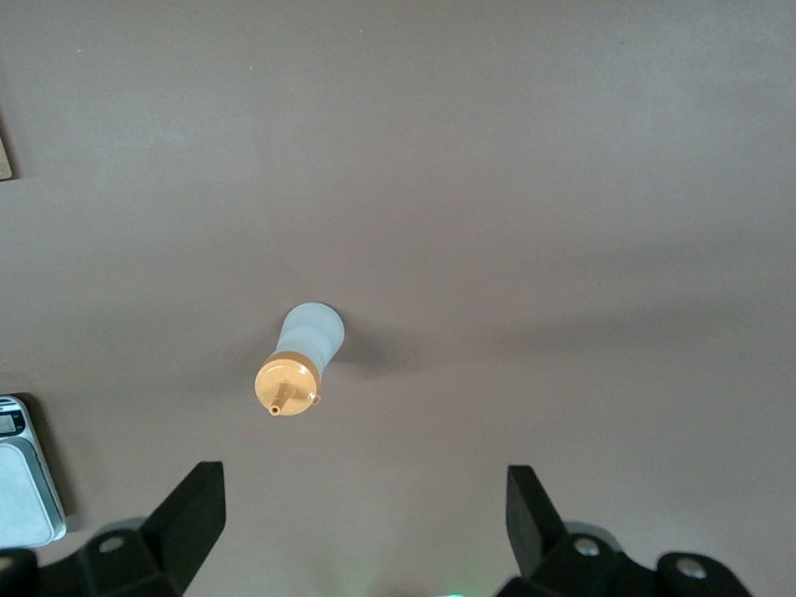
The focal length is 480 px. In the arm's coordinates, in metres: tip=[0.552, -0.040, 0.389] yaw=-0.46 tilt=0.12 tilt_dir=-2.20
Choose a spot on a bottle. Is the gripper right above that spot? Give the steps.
Bottle: at (314, 332)
Where the gripper would land: (394, 274)
Gap right in the picture ≈ -0.081 m
Gap up in the picture ≈ -0.047 m
Picture right, in the arm's axes = (cos(yaw), sin(yaw)) = (cos(-0.46), sin(-0.46)) = (0.896, -0.444)
Picture up, in the arm's axes = (-sin(yaw), cos(yaw)) = (0.444, 0.896)
Move = gap right × picture right + gap up × picture up = -0.081 × (0.896, -0.444) + (-0.047) × (0.444, 0.896) = (-0.093, -0.006) m
Target = tip + move = (0.552, -0.040) + (-0.093, -0.006) = (0.459, -0.046) m
Length of the move = √((-0.093)² + (-0.006)²) = 0.093 m
Lined up (within 0.02 m)? 0.093 ≥ 0.02, so no
